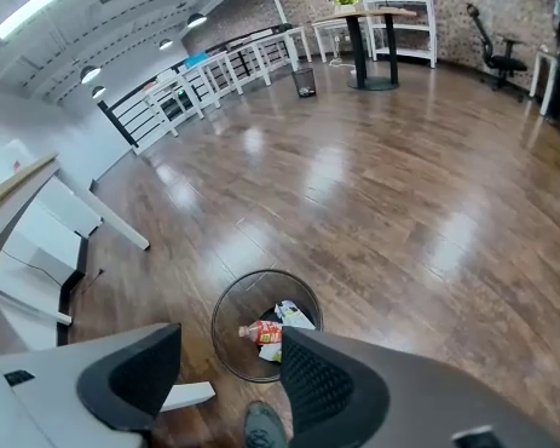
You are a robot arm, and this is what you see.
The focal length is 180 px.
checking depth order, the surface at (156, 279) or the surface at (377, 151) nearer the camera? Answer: the surface at (156, 279)
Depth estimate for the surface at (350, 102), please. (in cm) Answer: 149.5 centimeters
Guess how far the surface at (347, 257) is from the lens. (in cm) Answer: 67.8 centimeters
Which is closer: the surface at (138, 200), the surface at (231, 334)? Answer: the surface at (231, 334)
